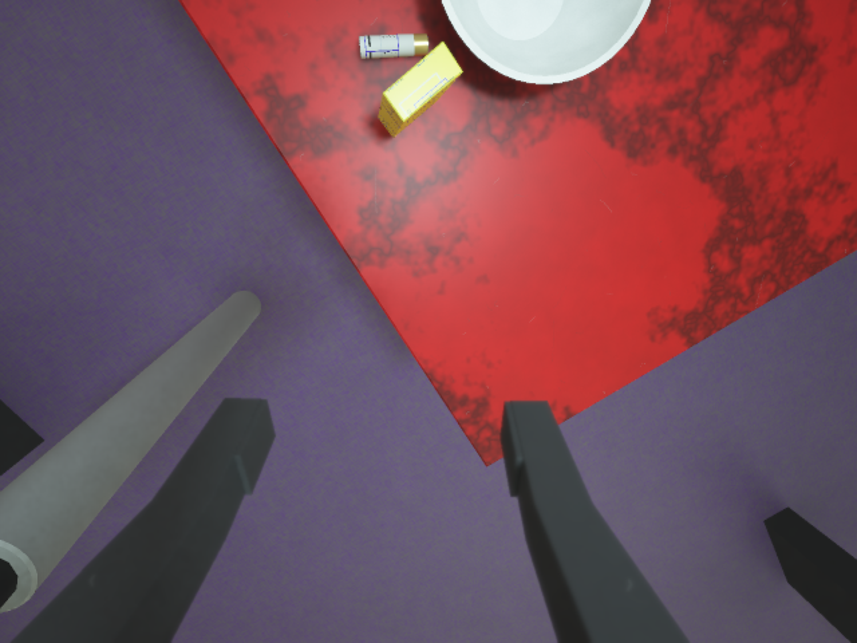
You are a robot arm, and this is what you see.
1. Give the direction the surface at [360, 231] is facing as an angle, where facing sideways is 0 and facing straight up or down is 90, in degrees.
90
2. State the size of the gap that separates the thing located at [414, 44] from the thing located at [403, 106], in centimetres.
1.5
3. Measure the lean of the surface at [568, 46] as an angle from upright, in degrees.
35
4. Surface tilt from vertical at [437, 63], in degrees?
90
